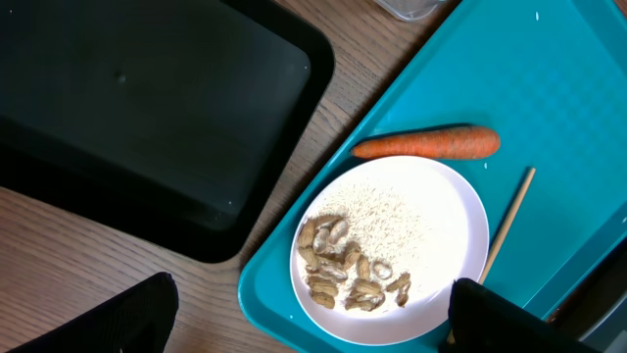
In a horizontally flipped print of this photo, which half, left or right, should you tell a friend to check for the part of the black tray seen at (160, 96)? right
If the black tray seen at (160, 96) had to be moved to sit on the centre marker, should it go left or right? right
